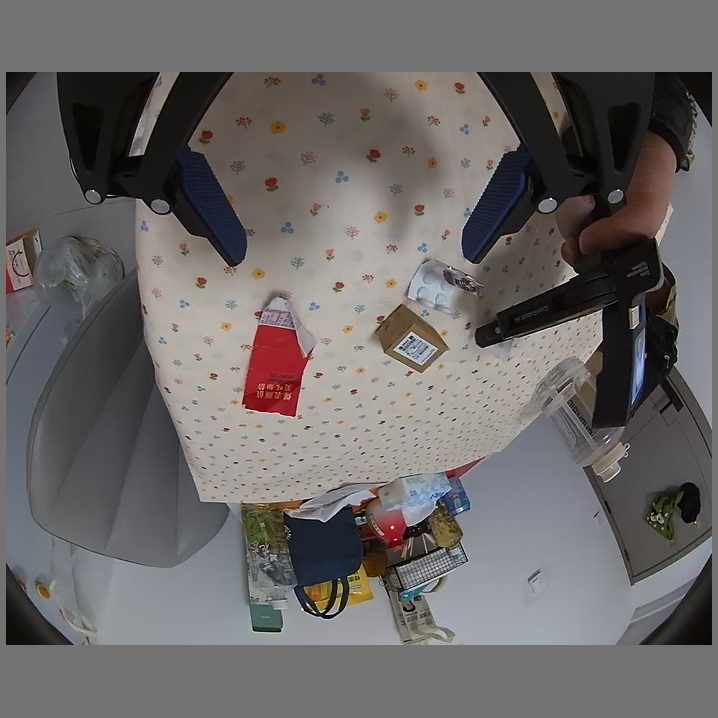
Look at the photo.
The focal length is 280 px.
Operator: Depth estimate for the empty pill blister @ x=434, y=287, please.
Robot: roughly 19.9 centimeters
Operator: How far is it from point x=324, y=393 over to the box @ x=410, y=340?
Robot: roughly 10.4 centimeters
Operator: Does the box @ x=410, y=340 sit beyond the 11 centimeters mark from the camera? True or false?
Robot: true
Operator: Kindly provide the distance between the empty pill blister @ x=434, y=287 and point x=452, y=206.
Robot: roughly 6.4 centimeters
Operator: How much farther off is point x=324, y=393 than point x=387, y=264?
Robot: roughly 8.2 centimeters
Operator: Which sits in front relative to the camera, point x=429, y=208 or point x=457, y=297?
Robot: point x=429, y=208
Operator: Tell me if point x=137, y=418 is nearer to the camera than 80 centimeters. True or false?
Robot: true
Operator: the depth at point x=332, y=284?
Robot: roughly 17.7 centimeters
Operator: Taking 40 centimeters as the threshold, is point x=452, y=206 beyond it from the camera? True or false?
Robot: false
